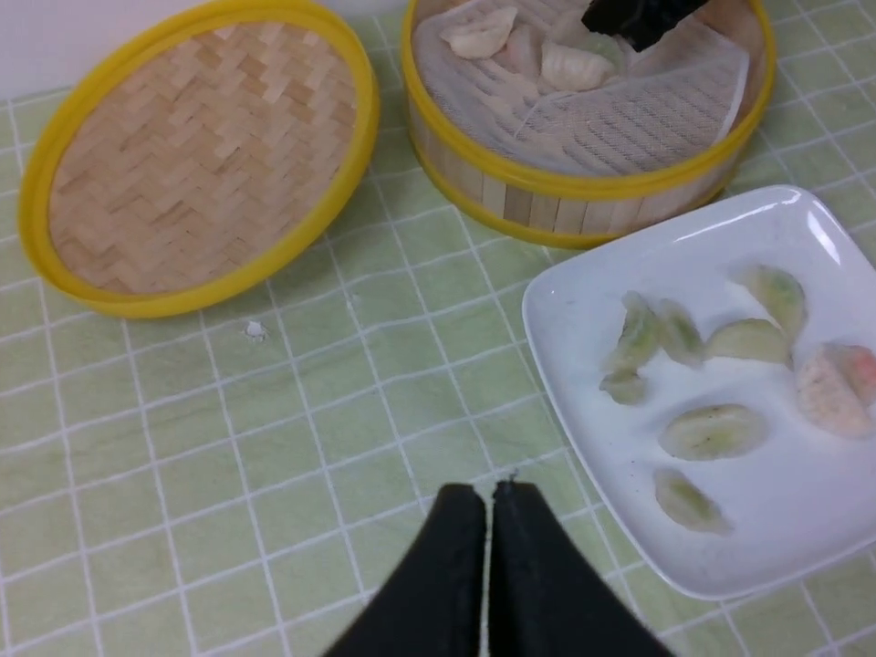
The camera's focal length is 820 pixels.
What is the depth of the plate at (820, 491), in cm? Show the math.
True span ~ 23.7 cm
Edge pixels: (665, 221), (845, 554)
Apparent span = sqrt((845 - 665)**2 + (554 - 221)**2) = 379 px
Depth = focal length * true span / apparent span = 820 * 23.7 / 379 = 51.3 cm
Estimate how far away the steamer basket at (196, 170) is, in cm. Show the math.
True span ~ 25.9 cm
Edge pixels: (37, 271), (361, 46)
Apparent span = sqrt((361 - 37)**2 + (271 - 46)**2) = 394 px
Depth = focal length * true span / apparent span = 820 * 25.9 / 394 = 53.9 cm
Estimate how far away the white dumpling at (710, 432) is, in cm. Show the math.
True span ~ 7.0 cm
Edge pixels: (660, 438), (768, 426)
Apparent span = sqrt((768 - 660)**2 + (438 - 426)**2) = 109 px
Depth = focal length * true span / apparent span = 820 * 7.0 / 109 = 52.7 cm
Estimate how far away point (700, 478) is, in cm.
49.9
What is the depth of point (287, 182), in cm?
54.7
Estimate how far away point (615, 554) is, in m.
0.48
